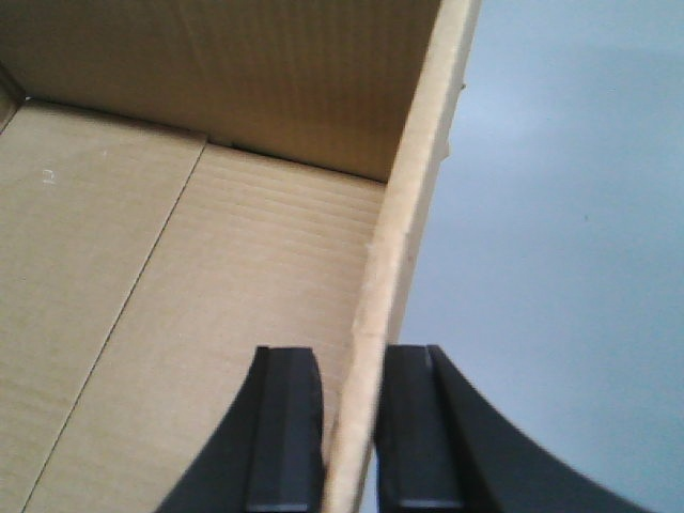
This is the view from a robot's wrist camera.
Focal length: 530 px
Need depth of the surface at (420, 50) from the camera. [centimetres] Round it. 23
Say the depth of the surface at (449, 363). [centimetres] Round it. 10
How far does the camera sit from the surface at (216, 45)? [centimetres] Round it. 27
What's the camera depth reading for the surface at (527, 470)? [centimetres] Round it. 7
